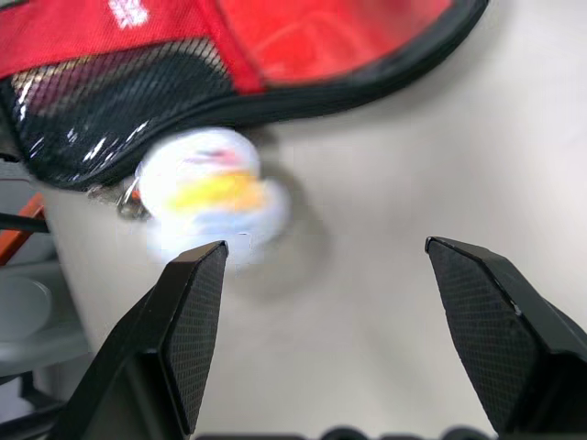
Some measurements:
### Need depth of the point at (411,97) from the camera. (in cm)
I'd say 18.5 cm.

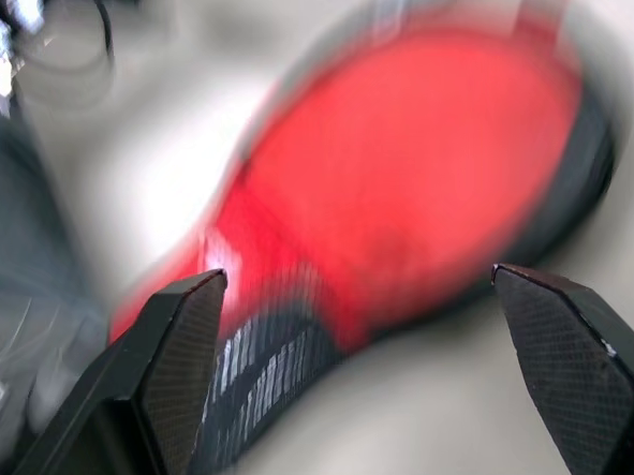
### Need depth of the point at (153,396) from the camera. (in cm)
I'd say 6.1 cm.

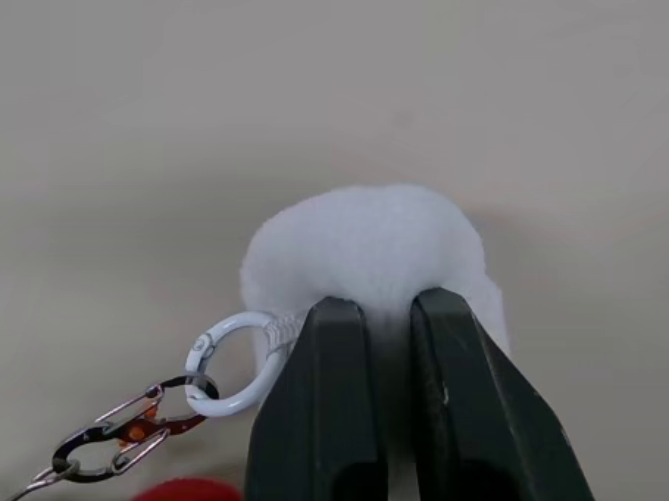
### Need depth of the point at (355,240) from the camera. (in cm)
I'd say 8.8 cm.

